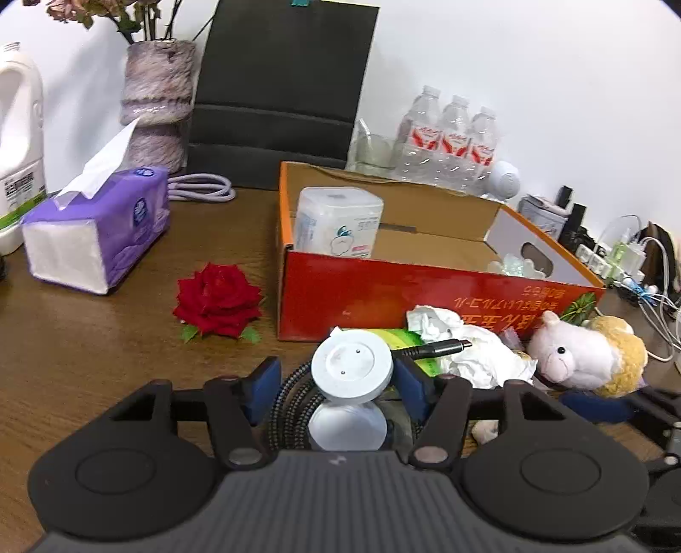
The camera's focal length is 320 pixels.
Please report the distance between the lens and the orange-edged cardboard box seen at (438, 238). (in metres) about 0.434 metres
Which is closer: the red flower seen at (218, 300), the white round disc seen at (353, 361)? the white round disc
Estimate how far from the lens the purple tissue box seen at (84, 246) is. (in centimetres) about 17.8 centimetres
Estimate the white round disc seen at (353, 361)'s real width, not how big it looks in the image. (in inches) about 1.5 inches
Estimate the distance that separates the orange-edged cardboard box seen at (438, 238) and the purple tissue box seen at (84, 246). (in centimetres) about 41.9 centimetres
